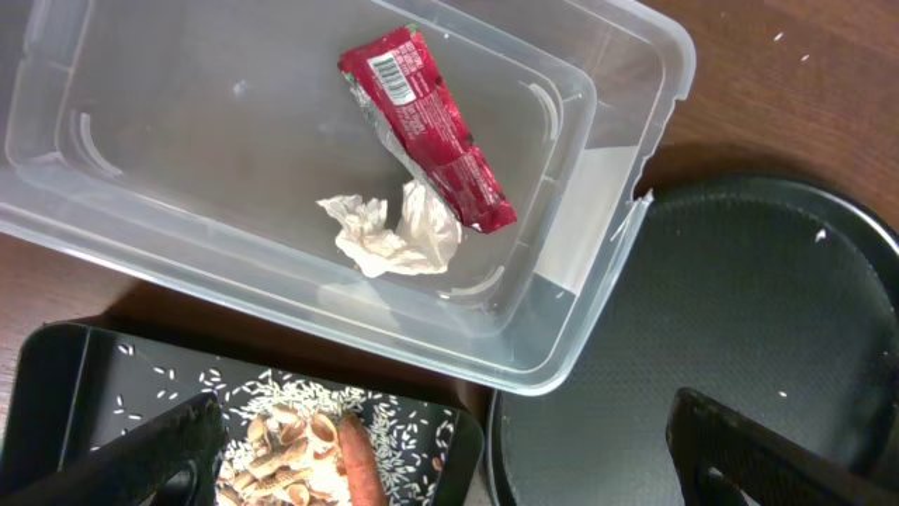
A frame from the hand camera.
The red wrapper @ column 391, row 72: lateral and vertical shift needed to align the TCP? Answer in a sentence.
In the wrist camera view, aligning the jaws with the red wrapper takes a move of 1.4 inches left and 2.0 inches up.
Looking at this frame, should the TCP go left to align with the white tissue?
yes
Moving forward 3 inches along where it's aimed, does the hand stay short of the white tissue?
yes
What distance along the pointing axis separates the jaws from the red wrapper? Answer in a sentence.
Counting only the direction the gripper points, the red wrapper is ahead of the jaw tips by 8.6 inches.
